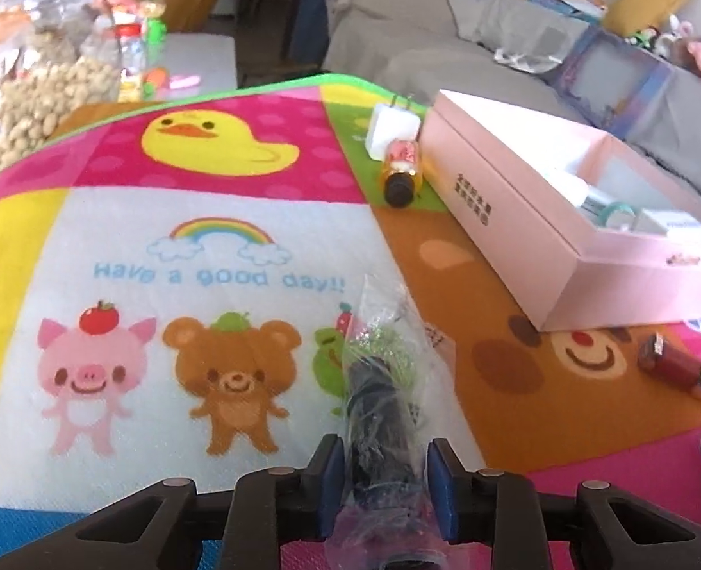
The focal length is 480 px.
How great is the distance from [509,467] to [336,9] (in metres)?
2.045

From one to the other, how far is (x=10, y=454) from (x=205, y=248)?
0.142 m

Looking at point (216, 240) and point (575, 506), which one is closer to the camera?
point (575, 506)

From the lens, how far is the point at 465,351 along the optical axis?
225 millimetres

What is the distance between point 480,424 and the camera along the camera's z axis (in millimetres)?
191

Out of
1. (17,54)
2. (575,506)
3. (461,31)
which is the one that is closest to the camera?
(575,506)

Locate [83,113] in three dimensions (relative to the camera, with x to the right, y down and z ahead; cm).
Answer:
(-26.3, -17.4, 39.9)

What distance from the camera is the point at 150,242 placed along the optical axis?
235 millimetres

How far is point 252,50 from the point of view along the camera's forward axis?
2636 mm

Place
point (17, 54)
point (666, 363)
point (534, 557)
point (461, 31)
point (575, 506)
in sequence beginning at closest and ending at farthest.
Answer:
point (534, 557) < point (575, 506) < point (666, 363) < point (17, 54) < point (461, 31)

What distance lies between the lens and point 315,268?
0.252 metres

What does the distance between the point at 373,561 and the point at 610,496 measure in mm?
71

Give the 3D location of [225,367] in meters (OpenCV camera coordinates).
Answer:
(-0.050, 0.032, 0.187)

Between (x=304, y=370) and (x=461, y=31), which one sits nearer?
(x=304, y=370)

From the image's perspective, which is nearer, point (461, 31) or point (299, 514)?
point (299, 514)

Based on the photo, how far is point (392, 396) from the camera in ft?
0.515

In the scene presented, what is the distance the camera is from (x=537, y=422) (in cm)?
19.7

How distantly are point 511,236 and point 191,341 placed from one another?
18.4 cm

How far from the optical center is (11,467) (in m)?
0.129

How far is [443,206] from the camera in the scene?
1.114 ft

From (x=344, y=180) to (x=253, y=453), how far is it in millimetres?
228

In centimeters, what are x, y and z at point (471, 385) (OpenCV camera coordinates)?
(5.4, 4.5, 20.8)

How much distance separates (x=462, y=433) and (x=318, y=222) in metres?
0.155
